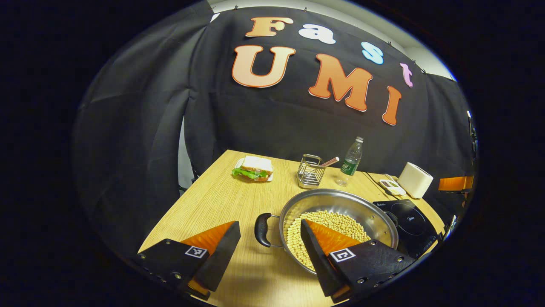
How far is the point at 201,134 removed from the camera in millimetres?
694

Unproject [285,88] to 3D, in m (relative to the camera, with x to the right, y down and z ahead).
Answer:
(0.064, -0.388, 0.608)

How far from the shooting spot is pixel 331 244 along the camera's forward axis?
0.284ft

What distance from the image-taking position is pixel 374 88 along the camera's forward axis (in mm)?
539

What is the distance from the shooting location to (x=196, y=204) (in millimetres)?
273

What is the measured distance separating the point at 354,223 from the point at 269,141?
608mm

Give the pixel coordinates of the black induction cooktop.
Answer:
(409,221)

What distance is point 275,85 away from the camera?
601 millimetres

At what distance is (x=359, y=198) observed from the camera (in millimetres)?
297

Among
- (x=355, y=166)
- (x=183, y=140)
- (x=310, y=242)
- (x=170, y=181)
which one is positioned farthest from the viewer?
(x=183, y=140)

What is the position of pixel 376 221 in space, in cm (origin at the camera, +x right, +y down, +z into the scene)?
(26.3, 18.9, 22.9)

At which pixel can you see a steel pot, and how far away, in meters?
(337,200), 0.314 meters

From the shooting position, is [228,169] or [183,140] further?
[183,140]

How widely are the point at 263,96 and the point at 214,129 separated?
360mm

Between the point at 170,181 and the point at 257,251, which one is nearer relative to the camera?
the point at 257,251

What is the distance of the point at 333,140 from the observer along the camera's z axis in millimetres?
720

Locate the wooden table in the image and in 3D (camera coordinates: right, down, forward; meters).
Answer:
[205, 200], at (-0.169, 0.126, 0.296)

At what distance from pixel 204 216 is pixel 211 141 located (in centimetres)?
61.3

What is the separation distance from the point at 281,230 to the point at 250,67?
76.3cm

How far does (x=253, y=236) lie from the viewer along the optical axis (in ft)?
0.76
